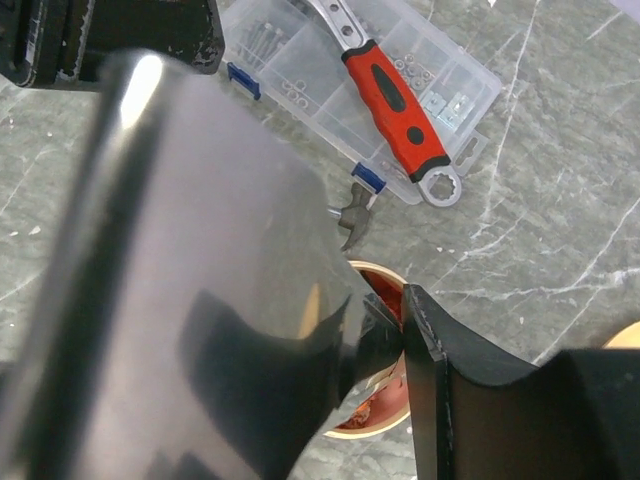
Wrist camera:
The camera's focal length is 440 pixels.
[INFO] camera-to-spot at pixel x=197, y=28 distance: 146 millimetres.
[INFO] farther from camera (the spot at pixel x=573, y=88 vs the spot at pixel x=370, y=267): The spot at pixel x=573, y=88.
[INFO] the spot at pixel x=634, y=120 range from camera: 406 millimetres.
